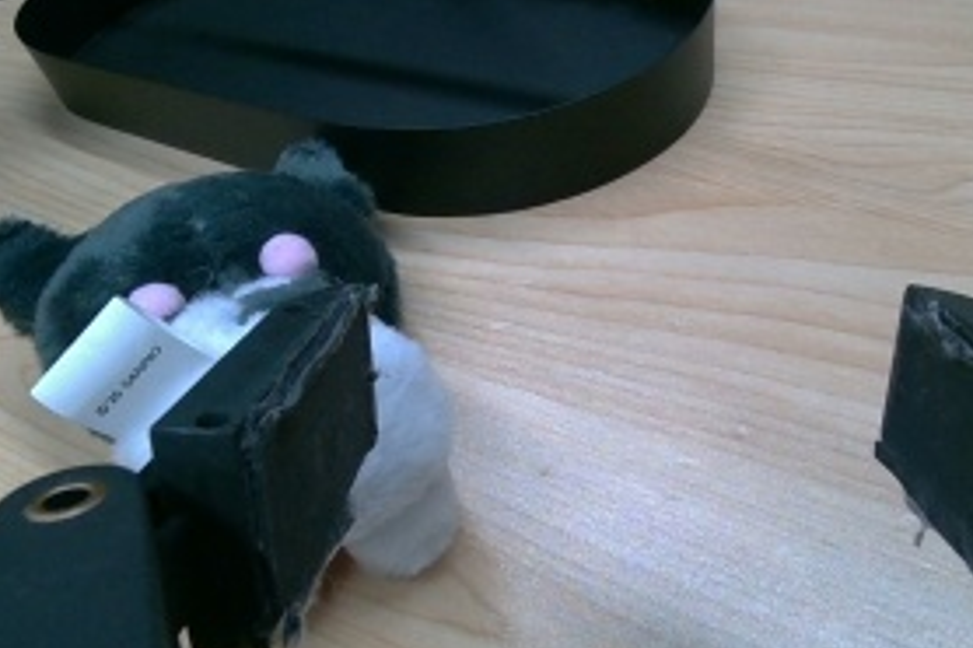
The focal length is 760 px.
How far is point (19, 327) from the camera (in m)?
0.163
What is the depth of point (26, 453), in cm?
17.8
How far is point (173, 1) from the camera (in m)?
0.370
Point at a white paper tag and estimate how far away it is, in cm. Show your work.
Location: (120, 376)
Opposite edges: (79, 423), (167, 327)
Apparent span = sqrt((167 - 79)^2 + (423 - 327)^2) = 130 px
Physical span ≈ 1.8 cm
Depth = focal length * physical span / apparent span = 760 * 1.8 / 130 = 10.5 cm
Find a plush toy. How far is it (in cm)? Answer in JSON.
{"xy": [225, 239], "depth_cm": 14.9}
